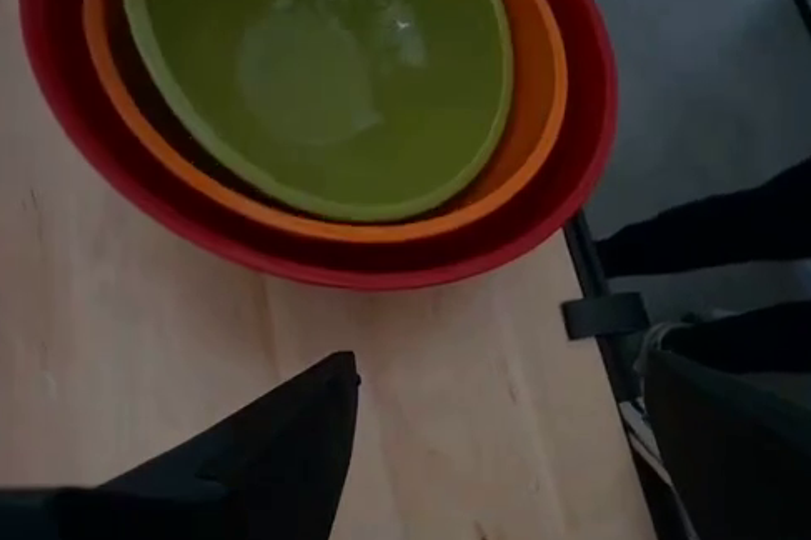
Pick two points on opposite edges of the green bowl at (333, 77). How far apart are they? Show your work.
Actual size ≈ 16.5 cm
Edge pixels: (165, 99), (510, 99)
Apparent size = 510 - 165 = 345 px
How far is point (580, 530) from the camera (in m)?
0.319
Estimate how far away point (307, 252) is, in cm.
21.2
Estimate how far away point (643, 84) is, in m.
1.704
